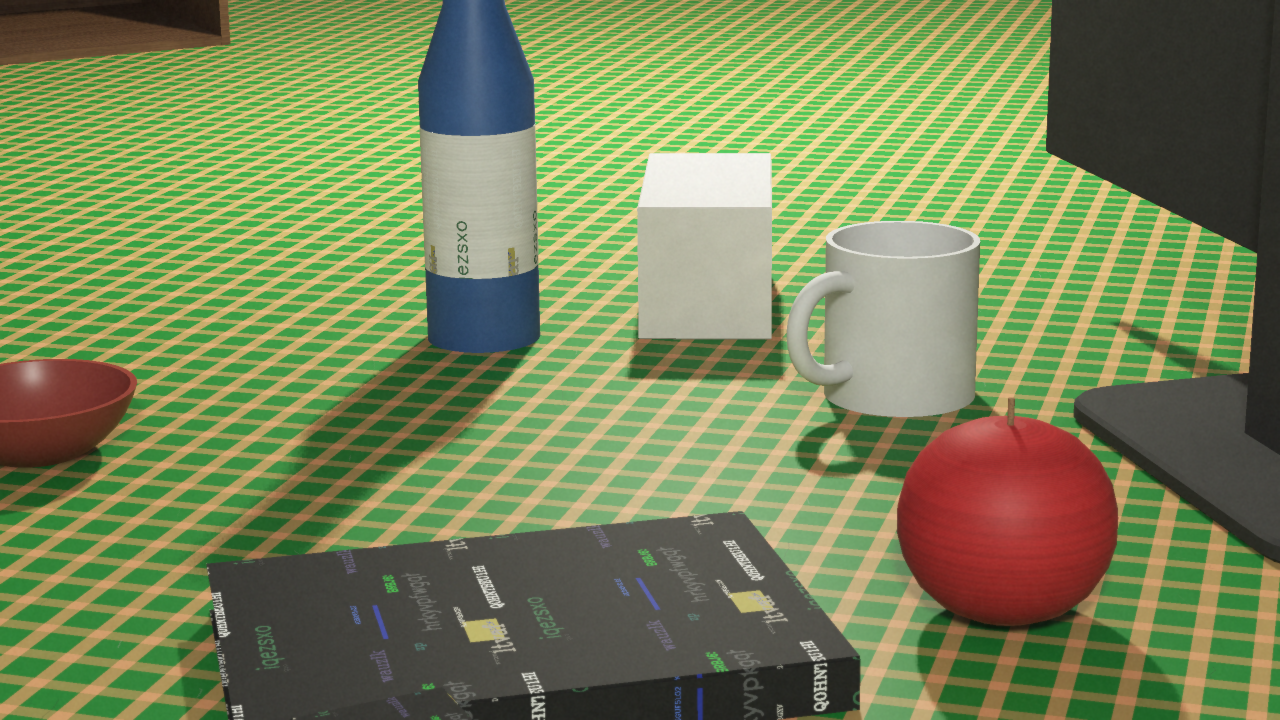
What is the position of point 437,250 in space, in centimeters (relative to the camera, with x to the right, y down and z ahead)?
(-10.5, -5.7, 120.1)

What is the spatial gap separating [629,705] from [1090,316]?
0.562 meters

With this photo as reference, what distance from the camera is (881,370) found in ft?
3.597

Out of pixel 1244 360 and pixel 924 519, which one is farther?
pixel 1244 360

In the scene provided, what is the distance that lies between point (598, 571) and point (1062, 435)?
0.179 m

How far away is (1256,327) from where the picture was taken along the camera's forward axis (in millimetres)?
1025

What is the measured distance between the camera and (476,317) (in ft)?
3.945

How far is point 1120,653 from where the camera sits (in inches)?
33.13

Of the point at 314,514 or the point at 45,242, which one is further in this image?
the point at 45,242

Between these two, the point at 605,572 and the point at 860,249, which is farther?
the point at 860,249

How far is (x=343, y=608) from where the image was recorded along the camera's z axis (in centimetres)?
83.8

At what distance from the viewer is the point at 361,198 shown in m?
1.550

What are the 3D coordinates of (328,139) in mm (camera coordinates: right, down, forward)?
(-234, -165, 1737)

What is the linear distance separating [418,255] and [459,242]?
215 mm

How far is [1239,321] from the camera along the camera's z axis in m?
1.249

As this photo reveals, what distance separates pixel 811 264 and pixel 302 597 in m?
0.589

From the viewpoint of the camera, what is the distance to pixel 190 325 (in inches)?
49.72
